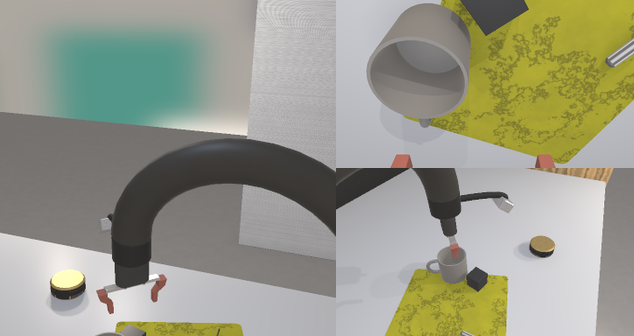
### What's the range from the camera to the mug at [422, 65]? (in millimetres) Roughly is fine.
282 mm

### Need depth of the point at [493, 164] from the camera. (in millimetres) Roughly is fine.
405 mm

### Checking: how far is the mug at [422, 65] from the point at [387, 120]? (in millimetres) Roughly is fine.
113 mm

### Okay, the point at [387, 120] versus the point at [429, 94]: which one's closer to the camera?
the point at [429, 94]

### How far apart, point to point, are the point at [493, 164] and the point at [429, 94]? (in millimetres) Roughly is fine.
208 mm

